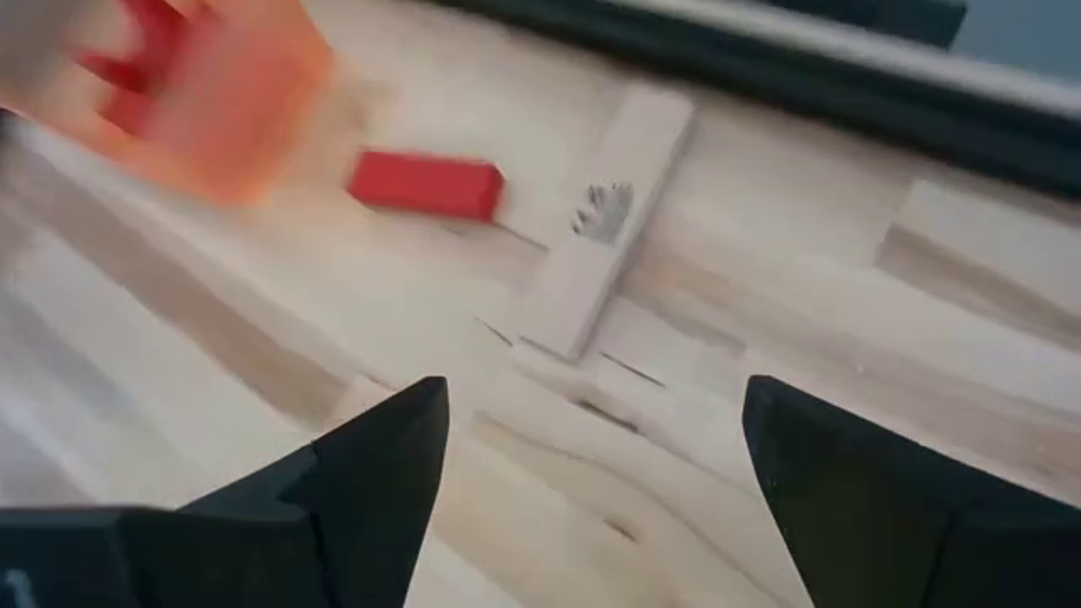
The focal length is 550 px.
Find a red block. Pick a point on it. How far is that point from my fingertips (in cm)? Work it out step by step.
Where the fingertips would meet: at (600, 402), depth ≈ 10.9 cm
Red block: at (418, 183), depth ≈ 26.4 cm
Forward = object depth - fingertip depth = 26.4 - 10.9 = 15.5 cm
Right of the fingertips ≈ -7.3 cm
Down from the fingertips ≈ -7.9 cm
Total distance = √(forward² + right² + down²) = √(15.5² + (-7.3)² + (-7.9)²) = 18.9 cm
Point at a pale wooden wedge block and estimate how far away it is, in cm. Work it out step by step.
Location: (644, 137)
Edge pixels: (541, 345), (668, 90)
Apparent size = √((668 - 541)² + (345 - 90)²) = 285 px
Real size ≈ 12.7 cm
Depth = focal length · real size / apparent size = 550 · 12.7 / 285 = 24.5 cm
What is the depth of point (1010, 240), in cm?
19.9
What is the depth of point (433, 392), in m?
0.097
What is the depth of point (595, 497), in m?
0.217
